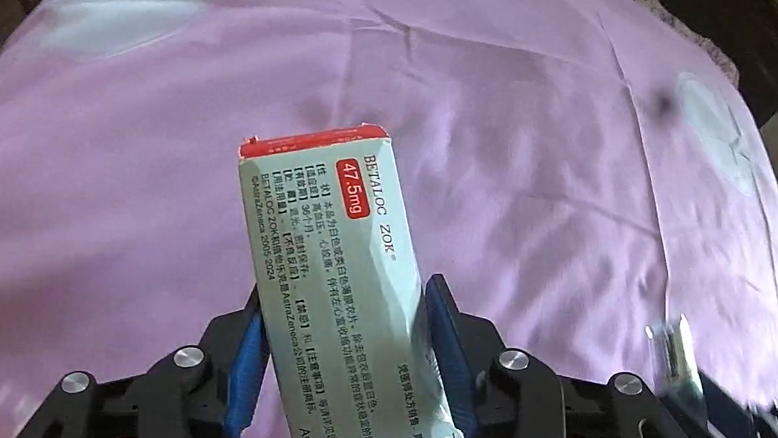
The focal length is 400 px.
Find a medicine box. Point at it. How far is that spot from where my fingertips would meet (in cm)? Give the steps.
Where the fingertips would meet: at (353, 287), depth ≈ 13.1 cm
Medicine box: at (346, 319), depth ≈ 9.5 cm
Ahead = object depth - fingertip depth = 9.5 - 13.1 = -3.6 cm
Right of the fingertips ≈ -0.2 cm
Down from the fingertips ≈ -0.1 cm
Straight-line distance = √(ahead² + right² + down²) = √((-3.6)² + (-0.2)² + (-0.1)²) = 3.6 cm
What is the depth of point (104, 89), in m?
0.205
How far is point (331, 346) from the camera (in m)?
0.093
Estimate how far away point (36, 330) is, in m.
0.135
